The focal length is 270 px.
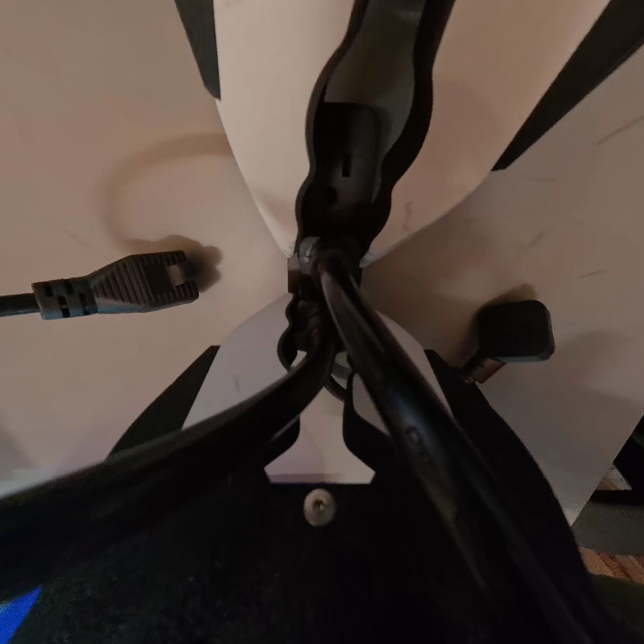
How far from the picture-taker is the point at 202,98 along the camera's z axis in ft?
0.422

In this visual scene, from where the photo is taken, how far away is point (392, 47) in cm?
12.0

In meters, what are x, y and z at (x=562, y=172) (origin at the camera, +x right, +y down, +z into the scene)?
(0.125, -0.078, 0.140)

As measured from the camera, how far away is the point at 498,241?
156 millimetres

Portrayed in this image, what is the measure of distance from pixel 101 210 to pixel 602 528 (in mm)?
525

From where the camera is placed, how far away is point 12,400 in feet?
0.683

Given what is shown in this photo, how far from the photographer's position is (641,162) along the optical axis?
0.452 feet

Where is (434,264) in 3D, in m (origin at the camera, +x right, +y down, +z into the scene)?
(0.068, -0.034, 0.162)

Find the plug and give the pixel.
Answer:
(306, 265)

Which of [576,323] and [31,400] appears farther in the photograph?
[31,400]

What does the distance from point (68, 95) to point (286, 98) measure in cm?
14.1

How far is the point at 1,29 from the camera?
11.8 cm

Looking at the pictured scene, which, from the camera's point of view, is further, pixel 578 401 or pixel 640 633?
pixel 578 401

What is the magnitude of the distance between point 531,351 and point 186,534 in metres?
0.169

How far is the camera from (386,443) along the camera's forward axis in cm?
6.6

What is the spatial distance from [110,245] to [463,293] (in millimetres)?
214

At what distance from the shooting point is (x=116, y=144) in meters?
0.137

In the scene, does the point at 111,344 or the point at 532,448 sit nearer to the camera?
the point at 111,344
